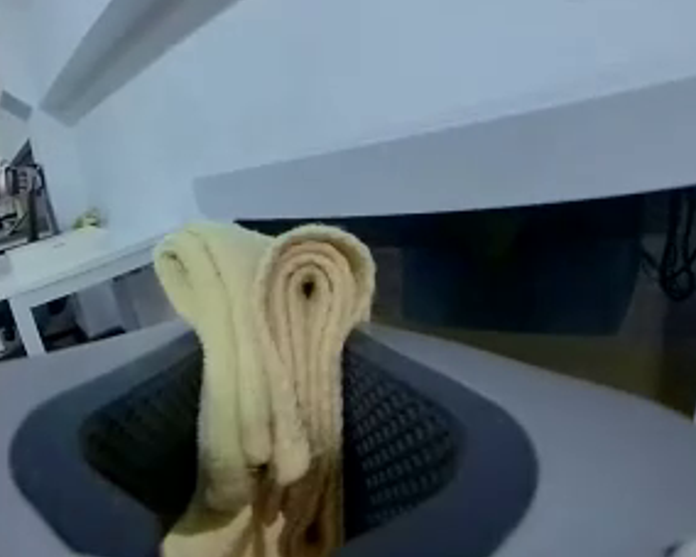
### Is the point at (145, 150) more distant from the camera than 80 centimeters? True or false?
true

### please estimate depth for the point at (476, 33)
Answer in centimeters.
45.8 centimeters

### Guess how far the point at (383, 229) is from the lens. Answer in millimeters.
194 millimeters

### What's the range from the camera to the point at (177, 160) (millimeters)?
1048 millimeters

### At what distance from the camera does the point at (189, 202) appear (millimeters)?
1095 millimeters

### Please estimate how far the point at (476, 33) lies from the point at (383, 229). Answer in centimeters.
45.1 centimeters

